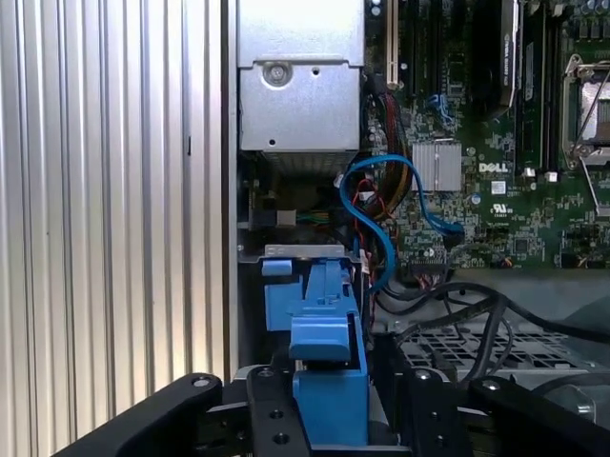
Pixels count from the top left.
less depth (the disk at 324,337 vs the motherboard at 496,190) = disk
est. distance the point at 429,29 to the disk at 324,337 (inches) = 12.7
viewer distance to the point at 236,388 (inches) = 4.6
the point at 429,29 depth estimate (inches) = 13.1
the point at 273,438 vs the point at 213,63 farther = point at 213,63
the point at 243,195 z distance from camera (inches) = 8.9
